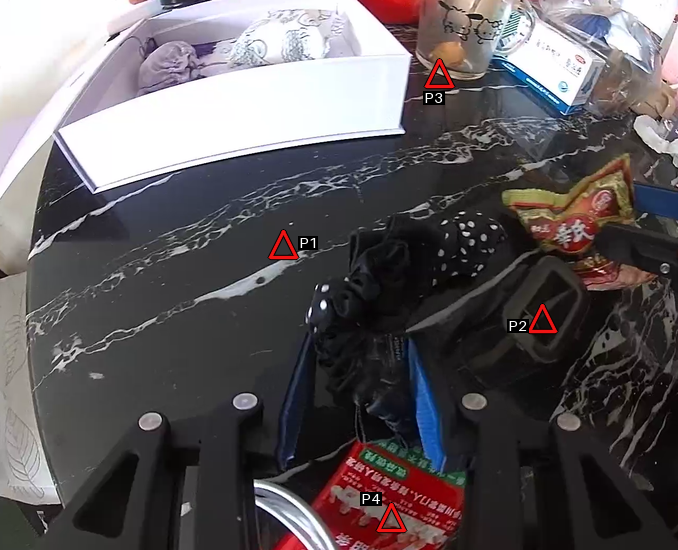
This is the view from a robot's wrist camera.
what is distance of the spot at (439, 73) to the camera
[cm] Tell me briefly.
Depth: 24.9 centimeters.
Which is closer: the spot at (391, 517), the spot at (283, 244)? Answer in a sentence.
The spot at (391, 517) is the nearer one.
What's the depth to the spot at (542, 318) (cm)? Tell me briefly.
Looks like 9.9 centimeters.
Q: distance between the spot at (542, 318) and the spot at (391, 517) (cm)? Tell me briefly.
Looks like 9.2 centimeters.
